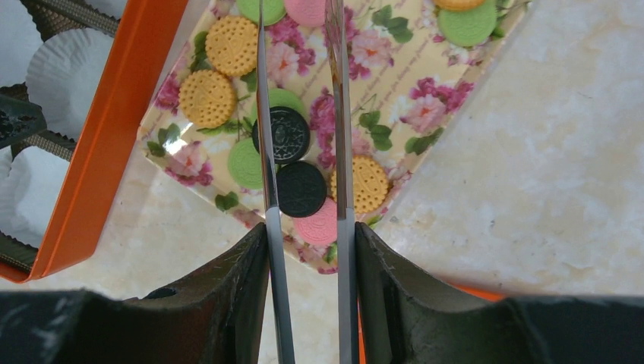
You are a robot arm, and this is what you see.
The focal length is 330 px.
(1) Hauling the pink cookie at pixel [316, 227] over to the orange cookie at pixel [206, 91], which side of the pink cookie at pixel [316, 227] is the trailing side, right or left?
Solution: right
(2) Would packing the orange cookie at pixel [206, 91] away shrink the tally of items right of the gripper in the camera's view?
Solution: no
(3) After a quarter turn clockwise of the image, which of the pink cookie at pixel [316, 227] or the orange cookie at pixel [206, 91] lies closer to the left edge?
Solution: the pink cookie
